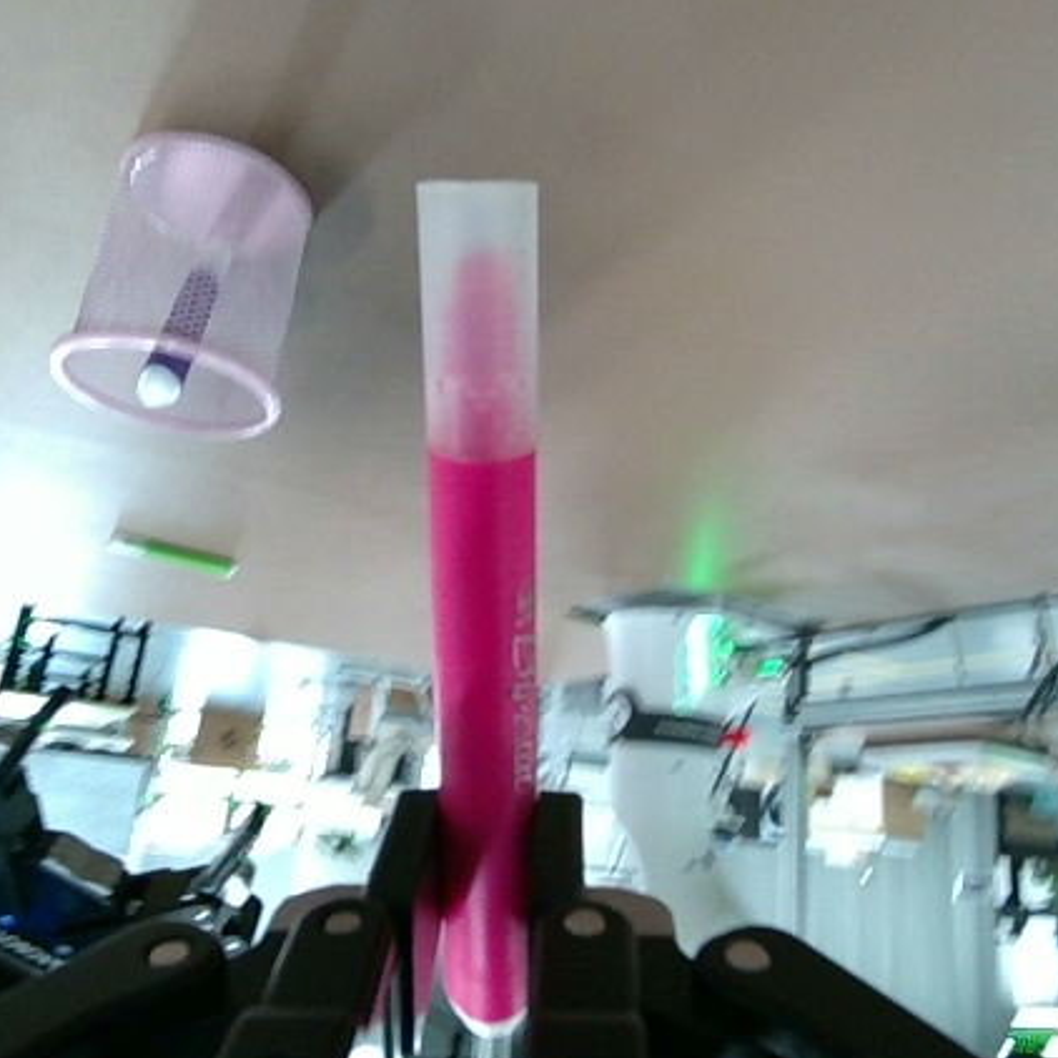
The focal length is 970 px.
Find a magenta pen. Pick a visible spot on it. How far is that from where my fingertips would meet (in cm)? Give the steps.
Where the fingertips would meet: pixel (493, 851), depth ~ 16.4 cm
Magenta pen: pixel (477, 224), depth ~ 12.2 cm
Forward = object depth - fingertip depth = 12.2 - 16.4 = -4.2 cm
Right of the fingertips ~ 0.1 cm
Down from the fingertips ~ -9.4 cm
Total distance = sqrt(forward**2 + right**2 + down**2) = sqrt((-4.2)**2 + 0.1**2 + (-9.4)**2) = 10.3 cm
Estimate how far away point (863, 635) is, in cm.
109.7
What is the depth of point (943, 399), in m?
0.560
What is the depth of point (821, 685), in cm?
119.4
